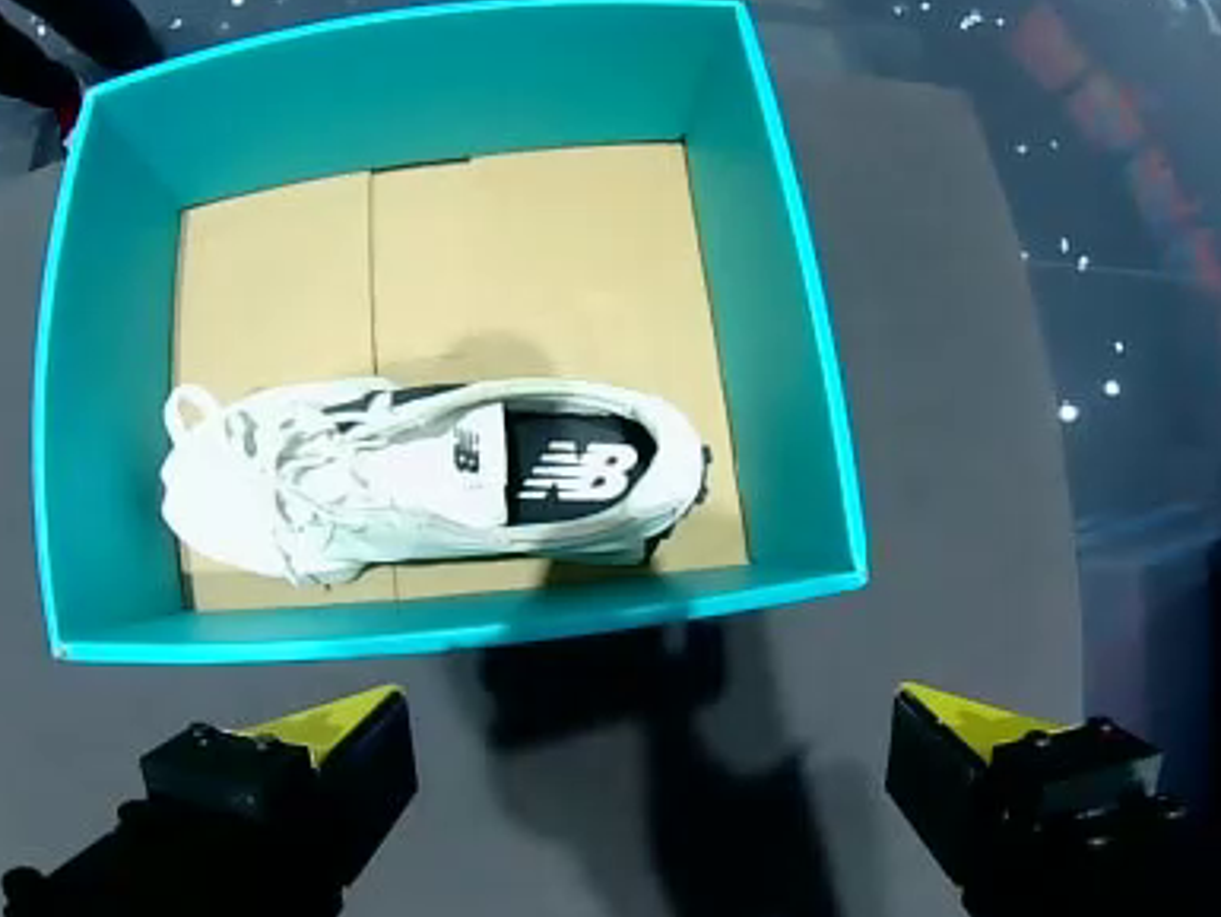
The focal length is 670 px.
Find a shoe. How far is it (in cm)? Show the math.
Position in the image: (309, 480)
Edge pixels: (434, 388), (434, 560)
Size in pixels = 560 - 388 = 172 px
Actual size ~ 7.6 cm
Distance from the camera = focal length * actual size / size in pixels = 670 * 7.6 / 172 = 29.6 cm
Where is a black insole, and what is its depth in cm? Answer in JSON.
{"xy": [578, 464], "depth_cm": 33.9}
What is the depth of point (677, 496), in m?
0.288
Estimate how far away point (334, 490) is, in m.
0.286
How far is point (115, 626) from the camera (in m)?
0.246
